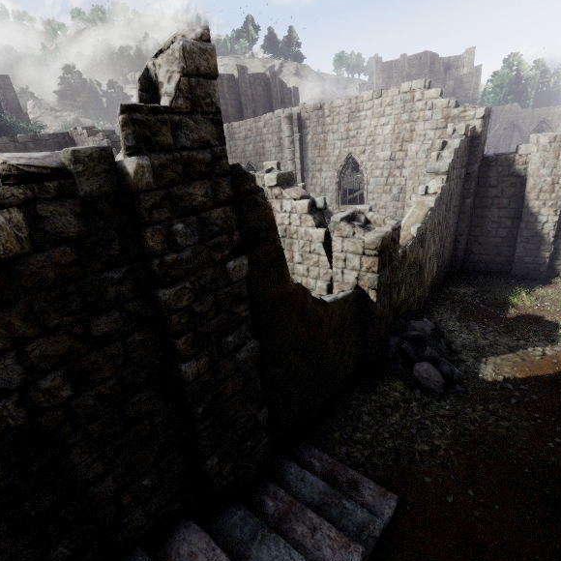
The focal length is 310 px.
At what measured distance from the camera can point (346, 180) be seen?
2705cm

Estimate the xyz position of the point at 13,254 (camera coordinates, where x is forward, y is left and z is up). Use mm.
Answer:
(2683, 2348, 226)

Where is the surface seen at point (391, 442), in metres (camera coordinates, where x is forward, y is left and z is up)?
(7.19, -2.58, -3.77)

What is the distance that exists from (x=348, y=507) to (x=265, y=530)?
64.6 inches

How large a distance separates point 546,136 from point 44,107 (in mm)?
91540

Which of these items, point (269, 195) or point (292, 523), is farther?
point (269, 195)

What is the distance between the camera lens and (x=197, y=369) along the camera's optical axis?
4.19 metres

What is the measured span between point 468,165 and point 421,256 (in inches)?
226

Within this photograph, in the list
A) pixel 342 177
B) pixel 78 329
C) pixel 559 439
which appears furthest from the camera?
pixel 342 177

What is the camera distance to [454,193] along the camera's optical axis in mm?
13517

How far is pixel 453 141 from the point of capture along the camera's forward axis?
12.9 m

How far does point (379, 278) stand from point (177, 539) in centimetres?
667

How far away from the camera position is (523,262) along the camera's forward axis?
1511cm

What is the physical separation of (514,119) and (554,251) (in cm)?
4912

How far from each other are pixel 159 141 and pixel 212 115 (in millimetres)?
820

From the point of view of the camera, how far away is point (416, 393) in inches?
338

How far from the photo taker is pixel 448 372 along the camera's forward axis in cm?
902

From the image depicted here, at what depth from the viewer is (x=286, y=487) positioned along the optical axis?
6.01 meters

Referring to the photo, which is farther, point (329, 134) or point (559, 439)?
point (329, 134)

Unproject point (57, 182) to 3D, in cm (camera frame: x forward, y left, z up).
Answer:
(291, 211, 93)

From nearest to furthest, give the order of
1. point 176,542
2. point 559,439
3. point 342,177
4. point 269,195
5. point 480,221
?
point 176,542 < point 559,439 < point 269,195 < point 480,221 < point 342,177

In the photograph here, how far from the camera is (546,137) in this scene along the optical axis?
42.9ft

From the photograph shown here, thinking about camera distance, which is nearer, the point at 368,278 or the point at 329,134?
the point at 368,278
